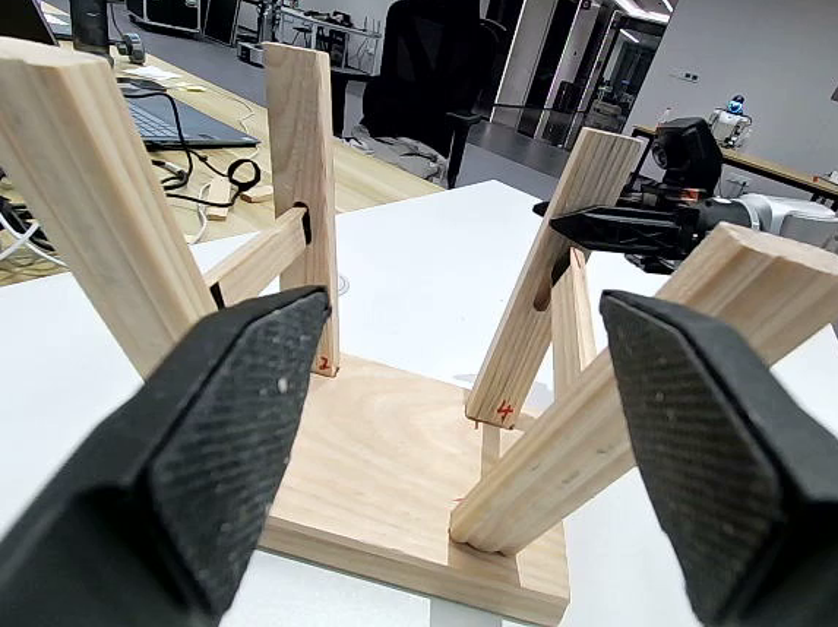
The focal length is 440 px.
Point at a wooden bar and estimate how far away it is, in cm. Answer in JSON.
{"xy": [603, 160], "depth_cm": 27.1}
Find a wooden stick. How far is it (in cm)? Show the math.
Position in the image: (73, 152)
Edges: (40, 221), (152, 171)
Span in the image = sqrt((152 - 40)**2 + (221 - 171)**2) = 123 px
Real span ~ 2.9 cm
Depth = focal length * real span / span in the image = 440 * 2.9 / 123 = 10.4 cm
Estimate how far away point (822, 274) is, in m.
0.101
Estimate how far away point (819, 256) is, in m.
0.107
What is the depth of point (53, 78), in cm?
8.5
